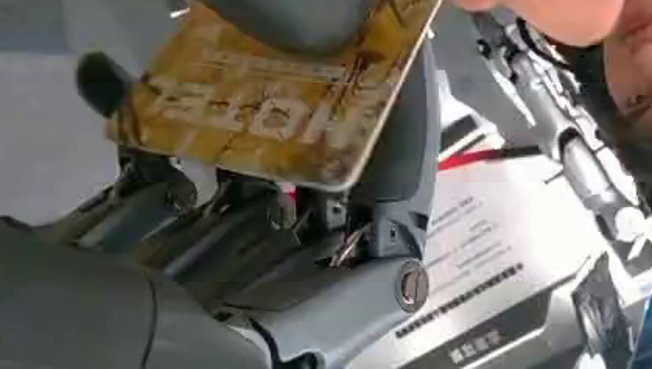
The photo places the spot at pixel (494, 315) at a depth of 602 centimeters.
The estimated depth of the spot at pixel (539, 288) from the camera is 581 centimeters.
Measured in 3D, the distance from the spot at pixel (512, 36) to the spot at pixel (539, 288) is 445 centimeters.
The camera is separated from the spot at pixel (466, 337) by 617 centimeters.
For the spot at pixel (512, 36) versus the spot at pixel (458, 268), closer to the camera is the spot at pixel (512, 36).
